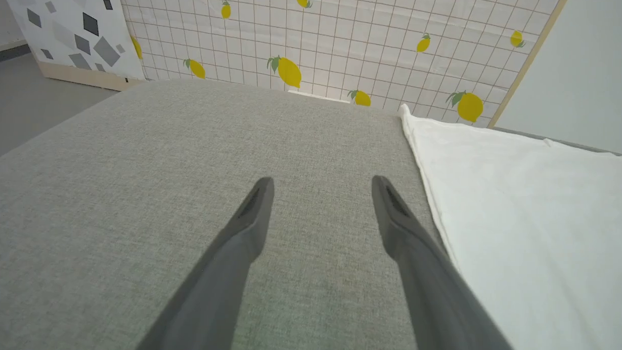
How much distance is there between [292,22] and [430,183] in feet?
2.297

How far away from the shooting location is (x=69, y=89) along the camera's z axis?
0.993 meters

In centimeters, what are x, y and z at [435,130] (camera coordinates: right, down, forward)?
(14.8, -5.3, 29.3)

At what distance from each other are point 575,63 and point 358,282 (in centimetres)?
113.7

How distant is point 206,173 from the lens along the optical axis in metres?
0.202

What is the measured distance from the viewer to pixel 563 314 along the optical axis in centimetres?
13.4

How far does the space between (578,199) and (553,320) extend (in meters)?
0.149

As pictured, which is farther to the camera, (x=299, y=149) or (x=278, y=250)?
(x=299, y=149)

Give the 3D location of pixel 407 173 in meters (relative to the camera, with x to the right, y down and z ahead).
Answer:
(0.086, -0.002, 0.222)

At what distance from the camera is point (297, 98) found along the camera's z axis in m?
0.336

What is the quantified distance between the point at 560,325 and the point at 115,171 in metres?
0.314

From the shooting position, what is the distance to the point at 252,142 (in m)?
0.239

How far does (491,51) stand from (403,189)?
71.2 centimetres

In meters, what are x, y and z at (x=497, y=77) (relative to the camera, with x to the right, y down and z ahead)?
(0.542, -0.283, 0.697)

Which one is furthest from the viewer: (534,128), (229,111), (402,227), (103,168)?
(534,128)

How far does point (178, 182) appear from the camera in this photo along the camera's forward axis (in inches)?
7.57

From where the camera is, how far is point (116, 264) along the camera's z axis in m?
0.141

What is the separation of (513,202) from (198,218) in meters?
0.246

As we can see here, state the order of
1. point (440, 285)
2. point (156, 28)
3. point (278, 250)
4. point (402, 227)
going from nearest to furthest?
point (440, 285) → point (402, 227) → point (278, 250) → point (156, 28)

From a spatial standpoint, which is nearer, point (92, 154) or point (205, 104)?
point (92, 154)

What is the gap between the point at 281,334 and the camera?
0.123 metres

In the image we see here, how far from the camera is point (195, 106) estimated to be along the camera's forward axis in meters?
0.289
